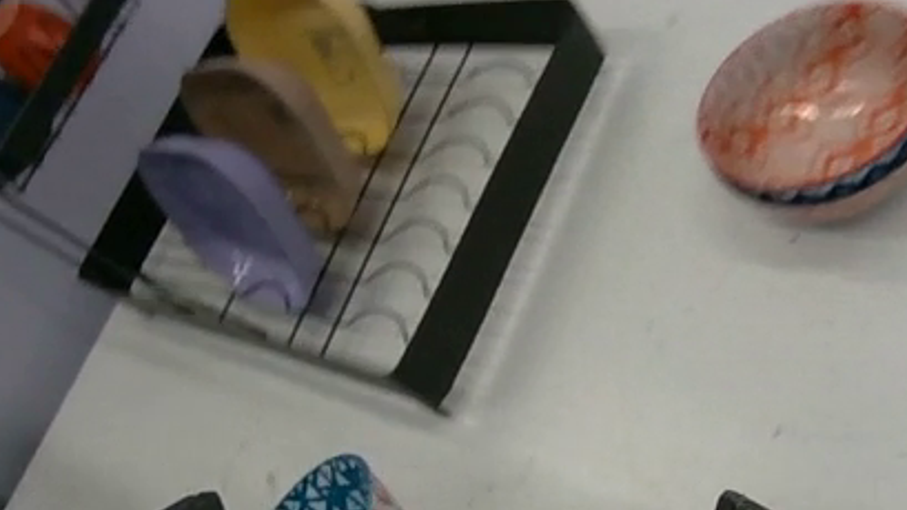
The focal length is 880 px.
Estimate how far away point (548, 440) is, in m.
0.518
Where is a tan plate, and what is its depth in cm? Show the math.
Position in the image: (258, 105)
Edges: (203, 62), (355, 198)
Apparent span = sqrt((355 - 203)^2 + (198 - 62)^2) = 204 px
Real span: about 13.7 cm
Distance = focal length * real span / apparent span = 880 * 13.7 / 204 = 59.1 cm
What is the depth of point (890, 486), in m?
0.409
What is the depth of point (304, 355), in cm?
60.5
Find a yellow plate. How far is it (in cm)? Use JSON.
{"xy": [307, 25], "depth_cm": 66.3}
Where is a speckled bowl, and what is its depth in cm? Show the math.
Position in the image: (814, 116)
Edges: (775, 205), (867, 1)
Apparent span = sqrt((867 - 775)^2 + (205 - 1)^2) = 224 px
Real span: about 11.8 cm
Distance = focal length * real span / apparent span = 880 * 11.8 / 224 = 46.4 cm
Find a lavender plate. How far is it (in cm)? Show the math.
Position in the image: (218, 216)
Edges: (172, 135), (305, 302)
Apparent span = sqrt((305 - 172)^2 + (302 - 135)^2) = 213 px
Real span: about 15.0 cm
Distance = focal length * real span / apparent span = 880 * 15.0 / 213 = 62.0 cm
